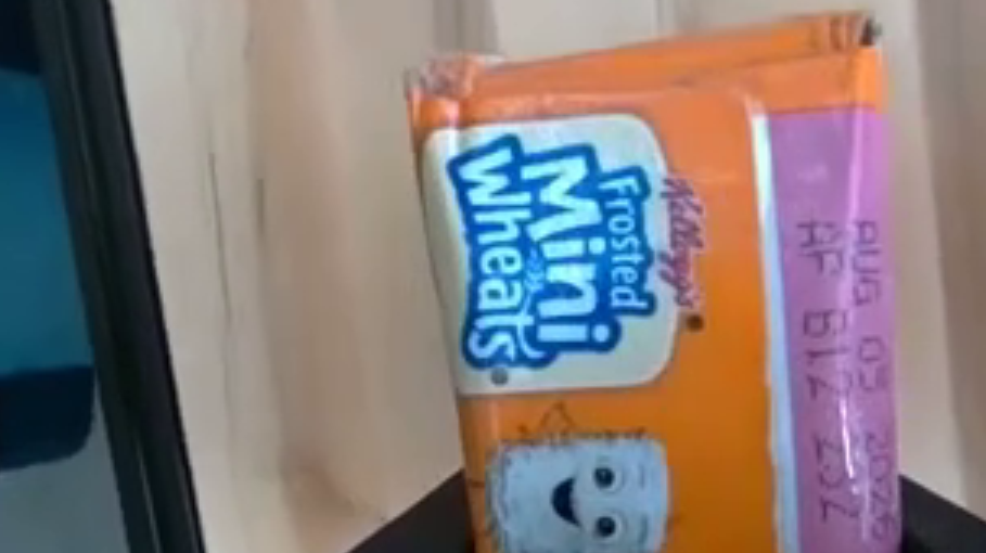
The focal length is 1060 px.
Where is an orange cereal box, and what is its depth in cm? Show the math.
Position in the image: (652, 177)
Edge pixels: (467, 462), (892, 430)
Size in pixels = sqrt((892 - 467)**2 + (462 - 430)**2) = 426 px
Real size ~ 3.4 cm
Depth = focal length * real size / size in pixels = 1060 * 3.4 / 426 = 8.5 cm
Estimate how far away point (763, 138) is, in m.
0.083
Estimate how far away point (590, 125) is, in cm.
8.4
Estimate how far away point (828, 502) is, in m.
0.083
